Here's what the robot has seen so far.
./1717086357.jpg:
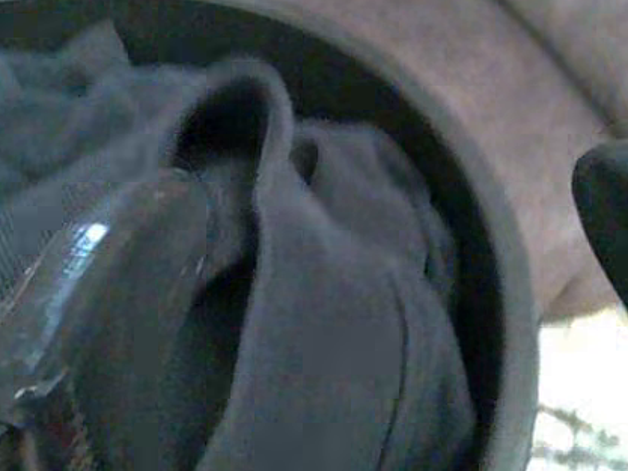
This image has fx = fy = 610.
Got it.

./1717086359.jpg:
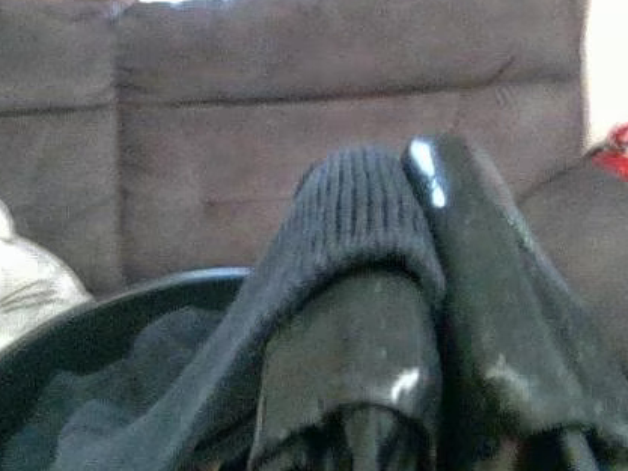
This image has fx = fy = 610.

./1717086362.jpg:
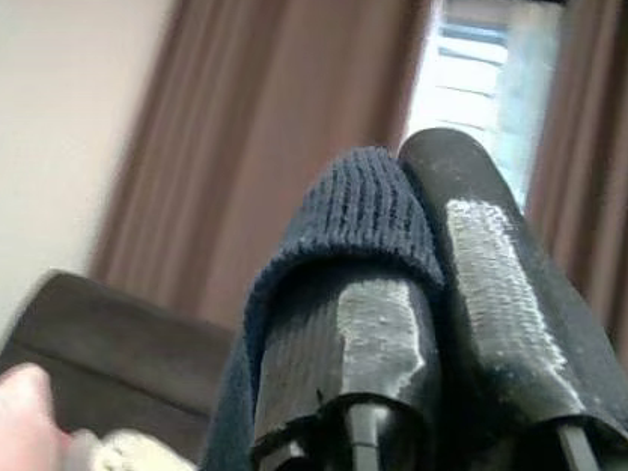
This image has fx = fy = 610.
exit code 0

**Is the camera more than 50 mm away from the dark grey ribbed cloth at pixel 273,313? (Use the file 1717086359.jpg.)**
yes

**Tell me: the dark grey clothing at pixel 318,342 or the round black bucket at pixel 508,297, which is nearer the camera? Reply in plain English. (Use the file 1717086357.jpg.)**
The dark grey clothing is closer to the camera.

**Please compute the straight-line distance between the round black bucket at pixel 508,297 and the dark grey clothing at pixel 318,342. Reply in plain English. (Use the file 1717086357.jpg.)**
Roughly 70 mm in a straight line.

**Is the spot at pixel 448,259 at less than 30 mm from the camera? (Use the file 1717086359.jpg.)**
no

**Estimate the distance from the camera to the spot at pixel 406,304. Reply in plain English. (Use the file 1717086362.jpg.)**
Maybe 62 mm.

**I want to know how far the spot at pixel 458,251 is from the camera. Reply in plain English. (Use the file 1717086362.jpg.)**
67 mm or so.

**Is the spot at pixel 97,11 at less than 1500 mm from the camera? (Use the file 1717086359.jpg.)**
yes

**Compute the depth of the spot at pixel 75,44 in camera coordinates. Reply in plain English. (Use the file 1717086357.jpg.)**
That's 279 mm.

